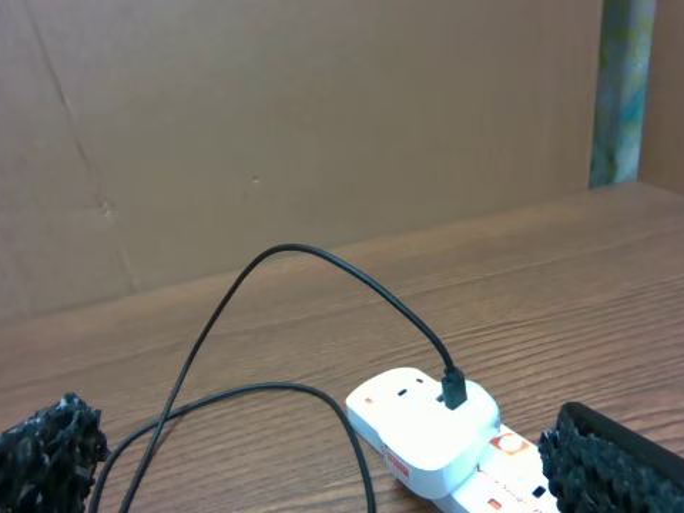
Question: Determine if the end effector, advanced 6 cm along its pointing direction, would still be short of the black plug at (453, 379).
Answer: Yes

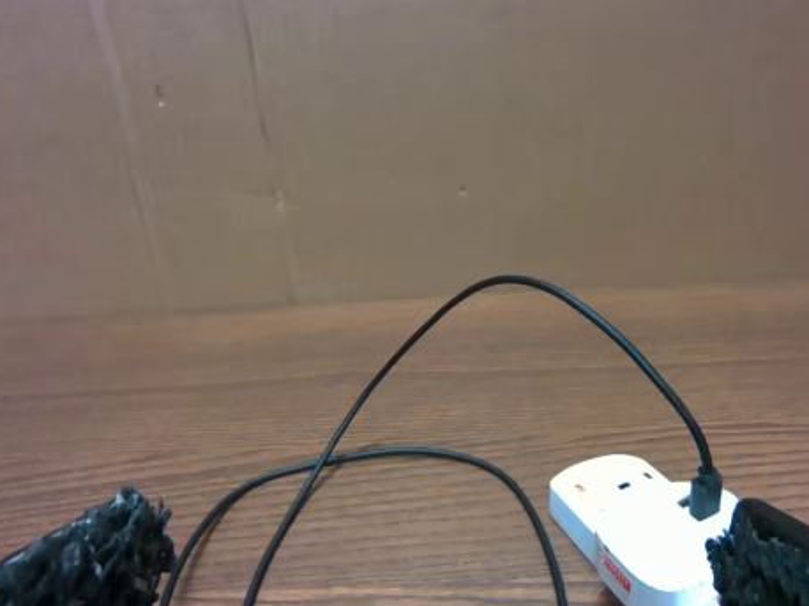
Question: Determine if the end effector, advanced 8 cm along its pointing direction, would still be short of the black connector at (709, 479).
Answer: Yes

